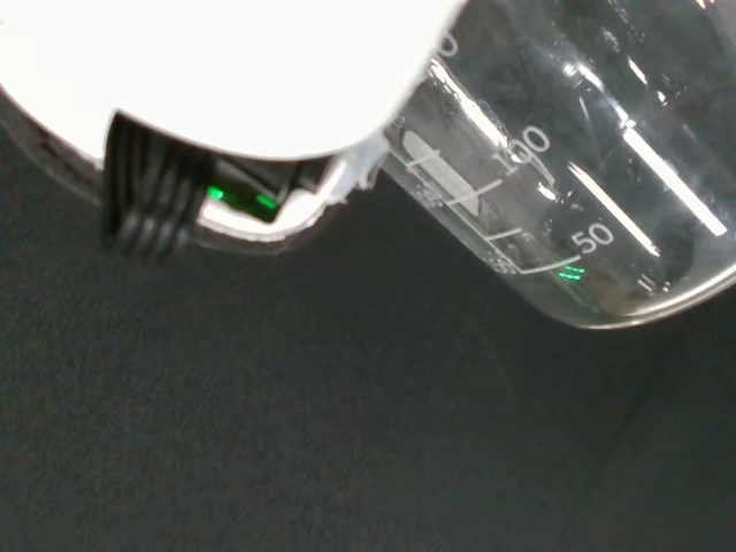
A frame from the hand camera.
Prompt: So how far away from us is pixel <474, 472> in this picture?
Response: 326 millimetres

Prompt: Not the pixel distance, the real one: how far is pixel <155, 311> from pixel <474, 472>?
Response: 163 millimetres

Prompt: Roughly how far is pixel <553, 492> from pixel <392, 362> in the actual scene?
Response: 114 millimetres

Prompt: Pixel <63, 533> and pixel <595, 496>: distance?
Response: 244 millimetres

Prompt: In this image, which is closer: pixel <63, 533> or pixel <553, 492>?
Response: pixel <63, 533>

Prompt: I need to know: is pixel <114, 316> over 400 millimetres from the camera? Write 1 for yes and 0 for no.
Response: 0

